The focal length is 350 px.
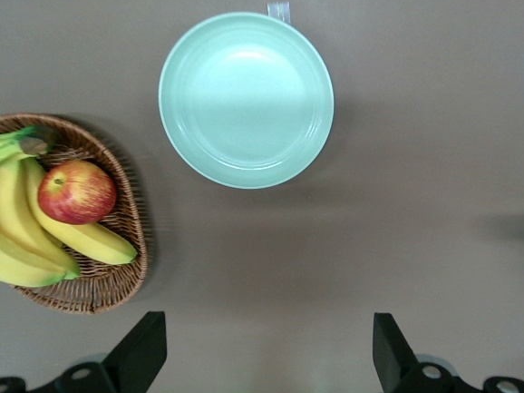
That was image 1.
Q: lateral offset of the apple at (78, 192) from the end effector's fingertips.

22.8 cm left

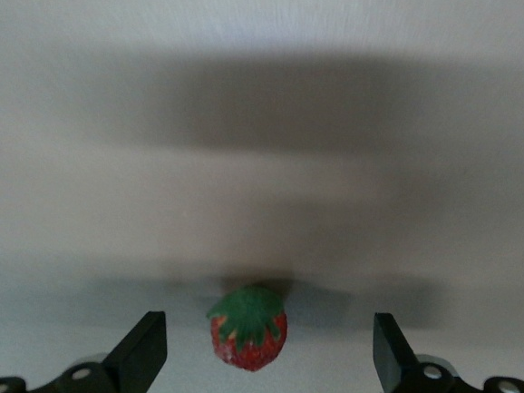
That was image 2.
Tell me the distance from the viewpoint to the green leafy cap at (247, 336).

Around 13.6 cm

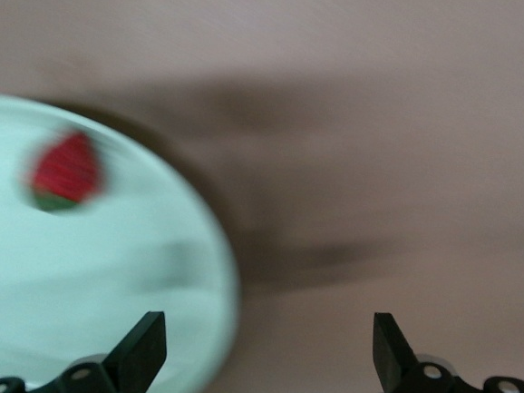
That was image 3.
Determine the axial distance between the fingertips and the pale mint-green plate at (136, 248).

Around 2.9 cm

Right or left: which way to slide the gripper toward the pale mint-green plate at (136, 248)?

Left

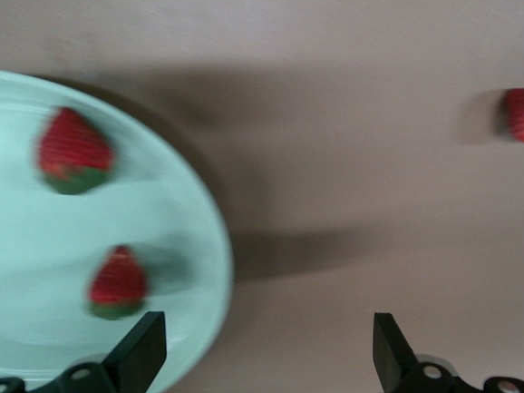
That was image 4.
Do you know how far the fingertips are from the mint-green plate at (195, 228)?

Around 6.4 cm

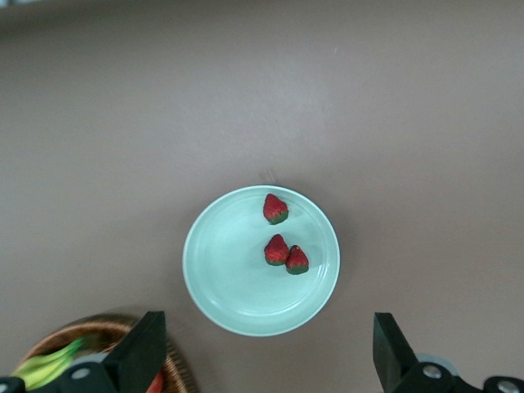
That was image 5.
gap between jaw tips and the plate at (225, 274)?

Around 31.5 cm

